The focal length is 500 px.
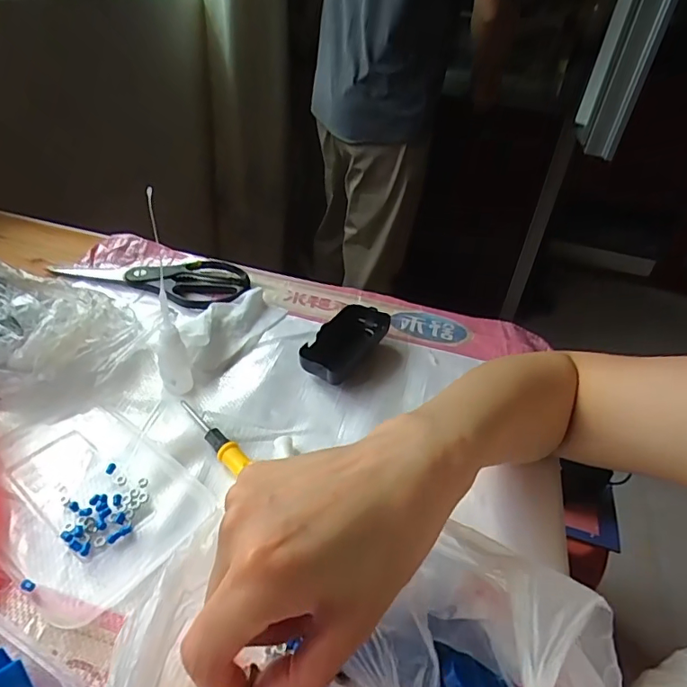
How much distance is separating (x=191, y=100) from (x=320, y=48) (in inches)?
18.38

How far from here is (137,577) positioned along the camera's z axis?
12.30 inches

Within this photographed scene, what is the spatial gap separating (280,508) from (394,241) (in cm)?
143.9

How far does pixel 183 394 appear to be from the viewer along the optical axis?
0.440 metres

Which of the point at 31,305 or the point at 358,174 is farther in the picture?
the point at 358,174

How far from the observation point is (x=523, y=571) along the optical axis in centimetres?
22.5

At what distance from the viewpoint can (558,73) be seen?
160.7 cm

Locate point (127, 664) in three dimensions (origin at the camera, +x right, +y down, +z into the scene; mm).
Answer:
(-84, 125, 196)

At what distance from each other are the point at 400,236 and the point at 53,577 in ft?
4.586

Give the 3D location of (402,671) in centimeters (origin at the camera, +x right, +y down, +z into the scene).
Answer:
(2.5, 13.9, 21.3)

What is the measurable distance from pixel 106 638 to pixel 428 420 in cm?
22.1

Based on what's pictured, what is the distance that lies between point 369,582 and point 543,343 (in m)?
0.450

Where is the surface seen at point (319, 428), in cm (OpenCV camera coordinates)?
(-2.0, 7.1, 42.3)

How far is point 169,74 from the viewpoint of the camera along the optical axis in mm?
1202

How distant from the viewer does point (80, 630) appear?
287mm

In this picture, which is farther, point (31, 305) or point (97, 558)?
point (31, 305)

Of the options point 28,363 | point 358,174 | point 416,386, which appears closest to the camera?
point 28,363

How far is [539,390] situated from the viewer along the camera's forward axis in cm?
34.3

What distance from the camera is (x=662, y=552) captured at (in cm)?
142.3

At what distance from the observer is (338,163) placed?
1227mm

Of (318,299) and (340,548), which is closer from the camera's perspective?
(340,548)

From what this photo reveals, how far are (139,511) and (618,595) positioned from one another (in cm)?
154.0

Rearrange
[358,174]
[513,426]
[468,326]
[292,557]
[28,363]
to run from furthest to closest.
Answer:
[358,174] > [468,326] > [28,363] > [513,426] > [292,557]
